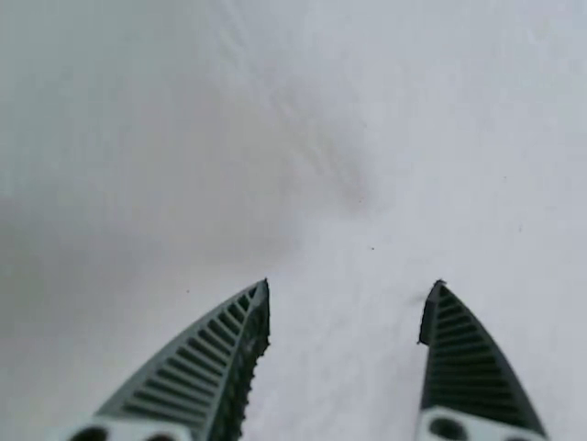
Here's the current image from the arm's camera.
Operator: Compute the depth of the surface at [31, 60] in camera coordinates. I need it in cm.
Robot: 14.1 centimeters
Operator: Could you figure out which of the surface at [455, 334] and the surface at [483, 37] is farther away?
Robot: the surface at [483, 37]
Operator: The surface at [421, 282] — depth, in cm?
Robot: 16.2 centimeters
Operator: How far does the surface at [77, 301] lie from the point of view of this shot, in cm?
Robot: 14.1 centimeters
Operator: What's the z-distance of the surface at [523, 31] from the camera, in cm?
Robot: 17.6 centimeters
